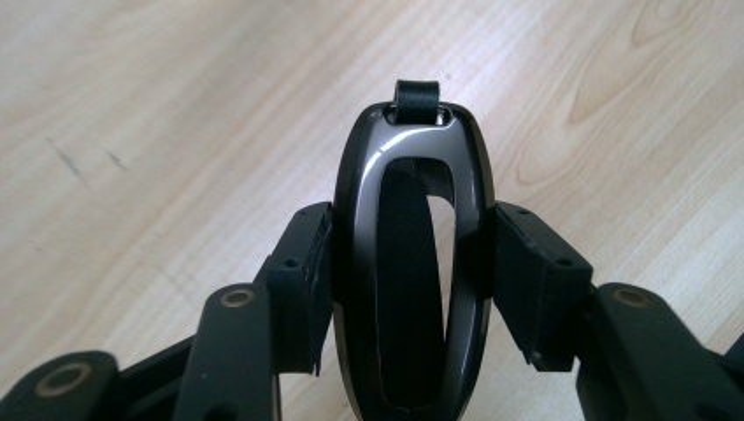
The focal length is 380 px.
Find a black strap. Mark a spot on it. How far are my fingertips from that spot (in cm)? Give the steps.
Where the fingertips would meet: at (404, 236), depth ≈ 11.4 cm
Black strap: at (416, 93), depth ≈ 9.4 cm
Ahead = object depth - fingertip depth = 9.4 - 11.4 = -2.0 cm
Right of the fingertips ≈ 0.1 cm
Down from the fingertips ≈ -3.6 cm
Total distance = √(ahead² + right² + down²) = √((-2.0)² + 0.1² + (-3.6)²) = 4.1 cm
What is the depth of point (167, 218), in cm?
20.6
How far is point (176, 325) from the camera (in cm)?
20.0
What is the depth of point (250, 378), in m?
0.053
